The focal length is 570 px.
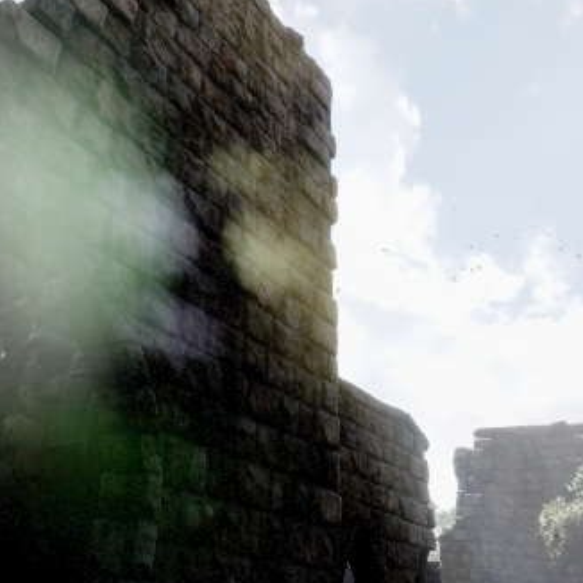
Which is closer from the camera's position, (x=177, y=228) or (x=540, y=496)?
(x=177, y=228)

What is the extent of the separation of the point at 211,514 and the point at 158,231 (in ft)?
8.50

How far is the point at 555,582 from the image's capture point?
2197 centimetres

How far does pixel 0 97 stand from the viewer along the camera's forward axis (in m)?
4.03

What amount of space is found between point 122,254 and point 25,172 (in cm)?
110

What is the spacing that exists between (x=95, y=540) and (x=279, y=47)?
280 inches

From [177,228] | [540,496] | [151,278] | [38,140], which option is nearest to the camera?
[38,140]

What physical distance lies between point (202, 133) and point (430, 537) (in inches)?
366

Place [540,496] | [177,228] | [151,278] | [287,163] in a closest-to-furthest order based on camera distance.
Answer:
[151,278], [177,228], [287,163], [540,496]

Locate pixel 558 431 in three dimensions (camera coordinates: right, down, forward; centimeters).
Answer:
(977, 510, 2366)

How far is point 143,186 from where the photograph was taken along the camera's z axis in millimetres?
5258

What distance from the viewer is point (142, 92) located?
5.50 m

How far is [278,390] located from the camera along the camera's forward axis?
6526 mm

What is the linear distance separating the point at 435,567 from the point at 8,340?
24.2m

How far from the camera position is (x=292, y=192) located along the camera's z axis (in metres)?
7.84

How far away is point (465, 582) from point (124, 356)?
22.3 m

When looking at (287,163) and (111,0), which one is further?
(287,163)

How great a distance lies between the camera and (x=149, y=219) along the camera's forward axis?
206 inches

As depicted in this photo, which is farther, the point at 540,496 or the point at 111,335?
the point at 540,496

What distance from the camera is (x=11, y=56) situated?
165 inches

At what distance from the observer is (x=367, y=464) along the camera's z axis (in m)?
10.5

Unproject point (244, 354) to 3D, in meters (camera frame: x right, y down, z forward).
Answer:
(-0.53, 0.65, 6.11)

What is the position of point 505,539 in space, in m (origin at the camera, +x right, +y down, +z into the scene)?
(7.53, 8.86, 23.08)
